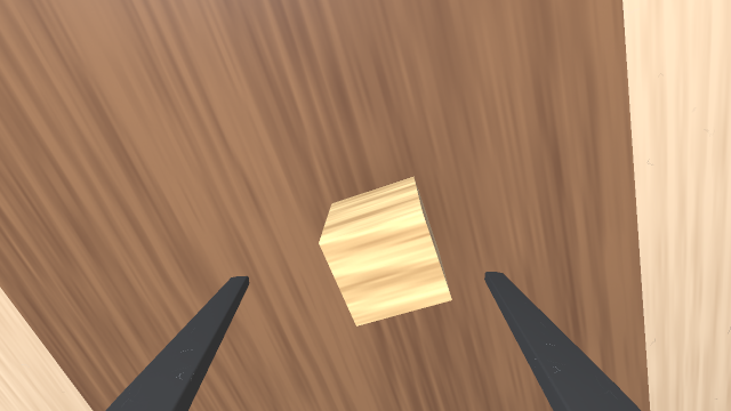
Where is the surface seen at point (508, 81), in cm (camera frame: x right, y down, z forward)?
(6.8, -5.9, 18.7)

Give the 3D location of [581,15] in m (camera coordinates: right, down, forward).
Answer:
(0.096, -0.084, 0.175)

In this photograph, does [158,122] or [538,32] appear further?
[158,122]

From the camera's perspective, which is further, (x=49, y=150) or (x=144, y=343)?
(x=144, y=343)

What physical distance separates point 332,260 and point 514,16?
136 millimetres

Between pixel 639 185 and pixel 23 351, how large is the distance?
0.388 metres

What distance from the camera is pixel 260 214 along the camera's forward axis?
0.218 metres

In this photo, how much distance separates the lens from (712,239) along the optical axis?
8.37 inches

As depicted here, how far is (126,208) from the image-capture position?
220 mm

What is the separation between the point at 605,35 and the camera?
0.178 m

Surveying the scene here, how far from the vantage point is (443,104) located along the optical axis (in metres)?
0.192

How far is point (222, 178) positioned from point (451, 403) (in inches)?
8.09

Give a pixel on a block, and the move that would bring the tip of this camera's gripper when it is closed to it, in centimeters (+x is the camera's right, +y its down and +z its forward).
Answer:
[384, 252], offset (0.8, -0.9, 1.1)

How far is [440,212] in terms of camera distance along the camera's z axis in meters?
0.213

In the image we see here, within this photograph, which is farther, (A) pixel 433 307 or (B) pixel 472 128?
(A) pixel 433 307

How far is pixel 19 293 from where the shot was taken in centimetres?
24.5

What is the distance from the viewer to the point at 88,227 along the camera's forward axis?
0.226 metres

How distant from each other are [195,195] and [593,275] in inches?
8.90
